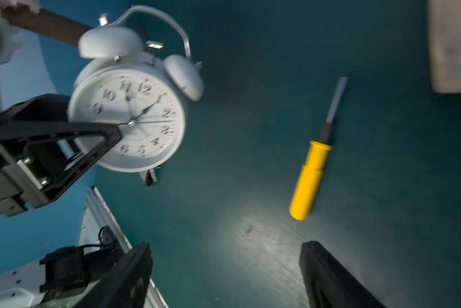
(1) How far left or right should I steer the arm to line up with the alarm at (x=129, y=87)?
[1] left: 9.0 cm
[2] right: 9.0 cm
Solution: 1
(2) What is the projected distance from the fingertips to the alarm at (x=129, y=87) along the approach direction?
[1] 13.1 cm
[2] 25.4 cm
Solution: 1
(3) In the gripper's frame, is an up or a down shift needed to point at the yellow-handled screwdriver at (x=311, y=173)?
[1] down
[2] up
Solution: 1
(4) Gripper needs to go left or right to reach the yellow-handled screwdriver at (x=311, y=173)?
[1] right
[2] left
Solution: 1
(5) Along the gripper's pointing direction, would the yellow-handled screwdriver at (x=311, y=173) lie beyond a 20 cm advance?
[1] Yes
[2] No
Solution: 2
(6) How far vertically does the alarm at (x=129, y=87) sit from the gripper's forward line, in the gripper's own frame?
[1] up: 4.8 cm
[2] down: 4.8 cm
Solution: 1
